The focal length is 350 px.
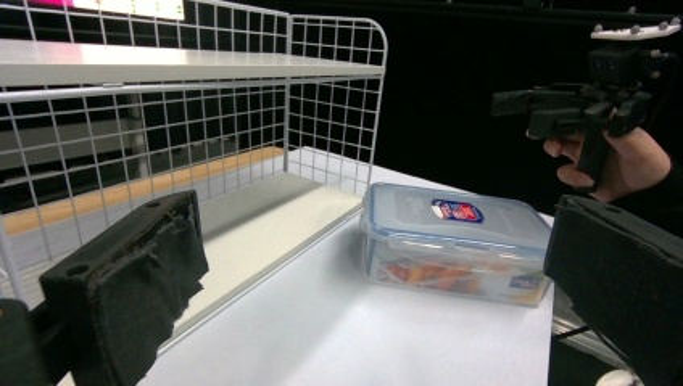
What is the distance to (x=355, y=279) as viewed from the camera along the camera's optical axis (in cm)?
36.0

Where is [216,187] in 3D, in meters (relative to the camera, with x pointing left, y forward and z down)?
(0.180, 0.503, -0.009)

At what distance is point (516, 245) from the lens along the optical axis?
319 mm

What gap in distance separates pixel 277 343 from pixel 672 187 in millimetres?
397

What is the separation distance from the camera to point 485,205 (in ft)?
1.290

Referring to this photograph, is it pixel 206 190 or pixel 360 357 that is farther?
pixel 206 190

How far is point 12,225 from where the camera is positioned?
375 millimetres

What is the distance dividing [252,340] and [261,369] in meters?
0.029

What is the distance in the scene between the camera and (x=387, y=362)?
268 mm

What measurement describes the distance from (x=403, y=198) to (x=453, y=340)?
0.510ft

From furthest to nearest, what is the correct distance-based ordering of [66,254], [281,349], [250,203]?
[250,203] → [66,254] → [281,349]

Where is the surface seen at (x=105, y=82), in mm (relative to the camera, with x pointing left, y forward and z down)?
(117, 172, -55)

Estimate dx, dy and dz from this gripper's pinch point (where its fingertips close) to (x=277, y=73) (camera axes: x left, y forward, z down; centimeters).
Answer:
(6.0, 16.0, -10.2)

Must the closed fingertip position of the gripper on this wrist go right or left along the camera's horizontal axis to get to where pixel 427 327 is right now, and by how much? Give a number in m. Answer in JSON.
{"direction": "right", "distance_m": 0.066}

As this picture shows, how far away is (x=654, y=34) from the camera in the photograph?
0.301 m

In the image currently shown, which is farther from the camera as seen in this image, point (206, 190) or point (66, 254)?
point (206, 190)

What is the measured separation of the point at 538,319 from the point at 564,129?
0.599 ft

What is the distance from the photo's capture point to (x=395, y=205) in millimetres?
376

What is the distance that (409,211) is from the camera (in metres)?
0.365

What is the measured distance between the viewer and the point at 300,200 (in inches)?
19.24

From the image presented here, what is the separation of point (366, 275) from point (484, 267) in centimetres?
11.1

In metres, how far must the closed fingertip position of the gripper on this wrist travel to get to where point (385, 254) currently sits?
0.223

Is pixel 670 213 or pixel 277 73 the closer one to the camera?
pixel 277 73

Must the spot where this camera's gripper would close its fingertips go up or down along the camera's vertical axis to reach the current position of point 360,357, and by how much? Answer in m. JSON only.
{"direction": "down", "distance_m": 0.120}

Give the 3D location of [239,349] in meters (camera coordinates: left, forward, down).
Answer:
(0.078, 0.265, 0.119)

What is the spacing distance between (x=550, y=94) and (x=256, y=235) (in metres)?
0.352

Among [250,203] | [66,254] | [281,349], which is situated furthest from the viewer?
[250,203]
